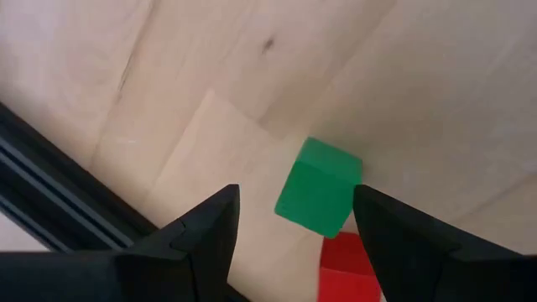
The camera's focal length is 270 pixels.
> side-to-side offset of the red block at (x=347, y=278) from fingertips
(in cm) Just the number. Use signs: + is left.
-2.4
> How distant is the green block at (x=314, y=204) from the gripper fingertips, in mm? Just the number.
9
